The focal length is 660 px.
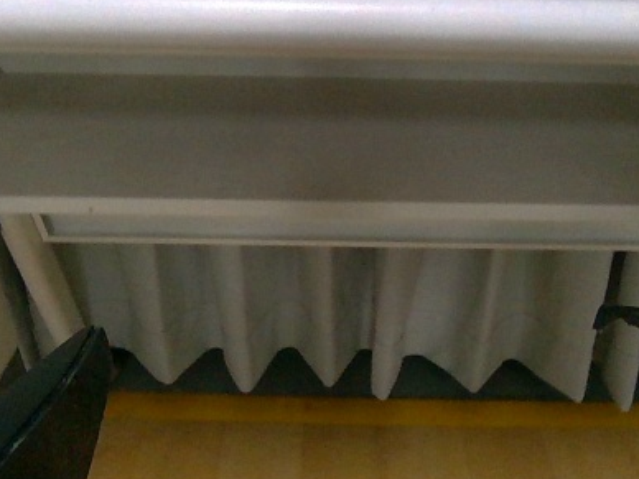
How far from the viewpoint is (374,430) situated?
90.9cm

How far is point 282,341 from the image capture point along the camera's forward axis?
93.0 centimetres

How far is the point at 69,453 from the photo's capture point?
87 mm

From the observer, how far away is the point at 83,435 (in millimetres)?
91

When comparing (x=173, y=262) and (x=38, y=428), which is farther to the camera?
(x=173, y=262)

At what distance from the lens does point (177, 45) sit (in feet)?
0.97

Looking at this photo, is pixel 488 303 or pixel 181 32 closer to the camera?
pixel 181 32

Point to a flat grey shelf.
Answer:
(323, 144)

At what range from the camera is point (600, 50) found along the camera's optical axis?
0.30 metres

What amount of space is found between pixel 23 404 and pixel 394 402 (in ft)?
2.91

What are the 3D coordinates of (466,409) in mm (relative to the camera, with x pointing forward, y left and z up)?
(929, -203, -233)

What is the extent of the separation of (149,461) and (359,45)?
2.406 ft

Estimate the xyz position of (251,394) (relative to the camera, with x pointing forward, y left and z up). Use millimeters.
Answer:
(928, 95, -214)

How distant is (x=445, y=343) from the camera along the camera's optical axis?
925 mm

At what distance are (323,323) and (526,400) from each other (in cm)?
30.8

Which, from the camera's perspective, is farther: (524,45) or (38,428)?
(524,45)

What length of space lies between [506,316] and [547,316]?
0.05 meters

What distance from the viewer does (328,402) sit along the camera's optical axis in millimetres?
927
